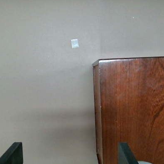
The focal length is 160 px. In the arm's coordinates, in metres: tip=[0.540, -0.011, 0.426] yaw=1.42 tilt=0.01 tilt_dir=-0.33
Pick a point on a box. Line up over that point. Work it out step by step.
Box: at (151, 116)
Spot straight below the gripper: (78, 90)
Gap right in the picture ~ 0.179 m
Gap up in the picture ~ -0.041 m
Picture right, in the arm's axes = (cos(yaw), sin(yaw)) = (cos(1.42), sin(1.42)) = (0.150, 0.989)
Picture up, in the arm's axes = (-sin(yaw), cos(yaw)) = (-0.989, 0.150)
Move = gap right * picture right + gap up * picture up = 0.179 * (0.150, 0.989) + (-0.041) * (-0.989, 0.150) = (0.067, 0.171) m
New position = tip + move = (0.540, -0.011) + (0.067, 0.171) = (0.607, 0.160) m
Length of the move = sqrt(0.067**2 + 0.171**2) = 0.184 m
Lined up to begin with (within 0.02 m)? 0.184 >= 0.02, so no
